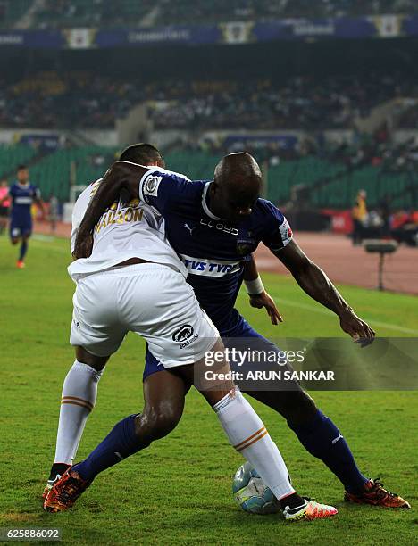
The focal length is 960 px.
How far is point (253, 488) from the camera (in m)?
4.789
